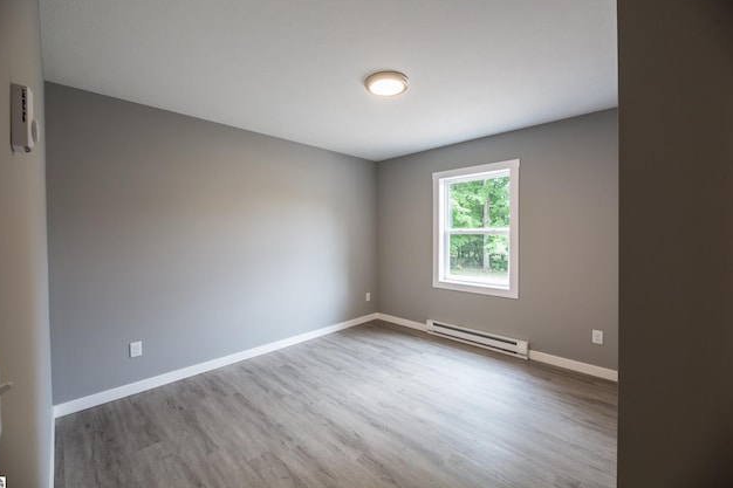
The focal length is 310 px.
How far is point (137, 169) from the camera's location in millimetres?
2651

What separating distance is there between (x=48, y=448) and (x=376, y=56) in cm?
291

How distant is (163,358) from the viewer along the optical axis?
111 inches

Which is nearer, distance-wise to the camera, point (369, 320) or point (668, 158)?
point (668, 158)

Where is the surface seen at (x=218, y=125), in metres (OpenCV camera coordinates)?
(-1.50, -1.20, 3.15)

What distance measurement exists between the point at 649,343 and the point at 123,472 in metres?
2.56

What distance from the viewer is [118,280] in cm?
256

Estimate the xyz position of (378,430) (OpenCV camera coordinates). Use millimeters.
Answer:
(83, 1280, 2169)

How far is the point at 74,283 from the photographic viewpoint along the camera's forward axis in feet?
7.73

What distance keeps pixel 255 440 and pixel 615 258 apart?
332cm

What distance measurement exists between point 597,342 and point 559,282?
618mm

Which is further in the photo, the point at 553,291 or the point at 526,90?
the point at 553,291

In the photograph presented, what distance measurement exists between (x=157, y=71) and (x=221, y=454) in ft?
8.42

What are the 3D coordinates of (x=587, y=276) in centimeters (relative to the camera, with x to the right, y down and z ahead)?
(211, 31, 302)

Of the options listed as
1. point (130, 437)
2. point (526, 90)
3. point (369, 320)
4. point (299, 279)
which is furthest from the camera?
point (369, 320)

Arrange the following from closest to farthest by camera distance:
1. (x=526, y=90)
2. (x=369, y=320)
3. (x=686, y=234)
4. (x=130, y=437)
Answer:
1. (x=686, y=234)
2. (x=130, y=437)
3. (x=526, y=90)
4. (x=369, y=320)

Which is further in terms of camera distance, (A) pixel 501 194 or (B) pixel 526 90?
(A) pixel 501 194

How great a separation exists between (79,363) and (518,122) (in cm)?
438

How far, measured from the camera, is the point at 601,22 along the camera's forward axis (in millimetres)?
1676

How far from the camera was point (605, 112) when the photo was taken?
2864mm

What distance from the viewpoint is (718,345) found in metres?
0.75

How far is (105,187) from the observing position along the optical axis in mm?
2491

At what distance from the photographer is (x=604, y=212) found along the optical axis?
2903 mm
